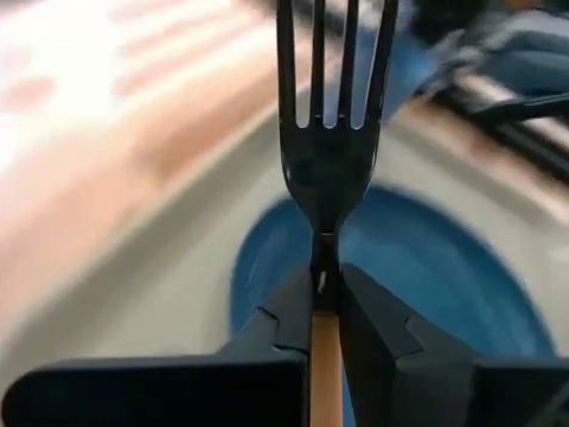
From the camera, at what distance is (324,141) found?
0.308 feet

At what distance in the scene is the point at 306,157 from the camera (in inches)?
3.72

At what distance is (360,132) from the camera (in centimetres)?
9.4

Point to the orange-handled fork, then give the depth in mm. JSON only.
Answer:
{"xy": [327, 164], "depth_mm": 95}

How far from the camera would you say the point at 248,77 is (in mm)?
431

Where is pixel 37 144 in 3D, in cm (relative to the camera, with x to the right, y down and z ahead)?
(-18.7, -5.3, 29.6)

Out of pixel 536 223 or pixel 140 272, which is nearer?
pixel 140 272

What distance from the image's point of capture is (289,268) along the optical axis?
290mm

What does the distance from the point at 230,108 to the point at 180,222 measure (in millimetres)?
151

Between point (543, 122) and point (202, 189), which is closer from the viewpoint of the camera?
point (202, 189)

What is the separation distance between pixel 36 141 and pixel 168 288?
15.8cm

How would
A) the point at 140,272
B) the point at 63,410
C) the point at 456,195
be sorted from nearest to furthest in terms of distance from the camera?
the point at 63,410, the point at 140,272, the point at 456,195

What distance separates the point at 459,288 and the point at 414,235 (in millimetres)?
58

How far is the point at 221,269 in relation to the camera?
277 mm

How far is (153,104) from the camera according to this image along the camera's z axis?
14.13 inches

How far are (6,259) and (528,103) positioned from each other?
573mm

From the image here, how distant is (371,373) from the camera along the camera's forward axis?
66 millimetres

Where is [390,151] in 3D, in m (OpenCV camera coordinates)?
(0.120, -0.070, 0.428)

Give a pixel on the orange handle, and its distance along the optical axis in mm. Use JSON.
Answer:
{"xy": [324, 344], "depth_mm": 92}

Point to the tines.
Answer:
(318, 62)
